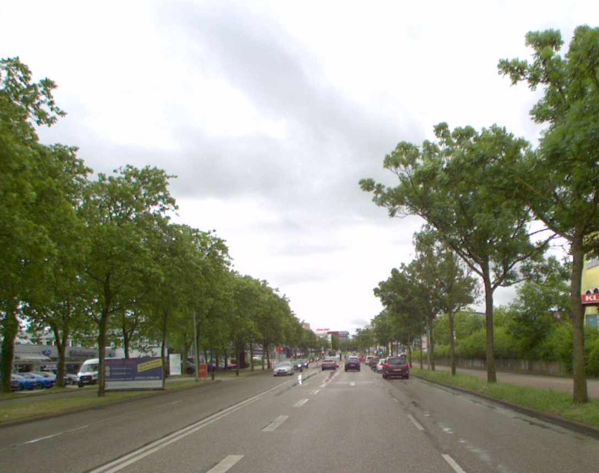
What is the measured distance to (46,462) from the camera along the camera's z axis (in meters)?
8.57

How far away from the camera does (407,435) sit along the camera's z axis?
974cm

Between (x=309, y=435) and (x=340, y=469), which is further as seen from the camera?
(x=309, y=435)

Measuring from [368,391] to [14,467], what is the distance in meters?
16.9

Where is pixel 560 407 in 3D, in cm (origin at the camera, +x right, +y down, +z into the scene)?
(644, 405, 1204)

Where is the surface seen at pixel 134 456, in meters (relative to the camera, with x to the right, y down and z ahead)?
(-2.68, 3.52, 8.43)

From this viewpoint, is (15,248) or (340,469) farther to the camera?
(15,248)

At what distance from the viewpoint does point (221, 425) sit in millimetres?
12378

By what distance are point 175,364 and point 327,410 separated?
47375 millimetres

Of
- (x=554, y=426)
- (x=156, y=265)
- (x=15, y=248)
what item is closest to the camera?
(x=554, y=426)

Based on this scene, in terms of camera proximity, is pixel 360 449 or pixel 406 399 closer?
pixel 360 449

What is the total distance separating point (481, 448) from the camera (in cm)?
821

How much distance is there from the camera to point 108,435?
37.8 ft

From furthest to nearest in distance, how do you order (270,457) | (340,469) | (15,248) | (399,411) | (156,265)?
(156,265) > (15,248) > (399,411) > (270,457) > (340,469)

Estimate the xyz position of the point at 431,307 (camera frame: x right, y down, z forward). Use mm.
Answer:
(9691, 5024, 38108)

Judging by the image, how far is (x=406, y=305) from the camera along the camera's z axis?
39.5m

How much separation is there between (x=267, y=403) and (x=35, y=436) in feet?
24.9

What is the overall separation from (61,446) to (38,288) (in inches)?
450

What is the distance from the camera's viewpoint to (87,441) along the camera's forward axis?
10932mm

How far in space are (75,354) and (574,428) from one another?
217 feet

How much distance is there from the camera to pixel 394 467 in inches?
268

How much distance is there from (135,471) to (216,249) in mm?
31447

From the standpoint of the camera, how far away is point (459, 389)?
2329 cm
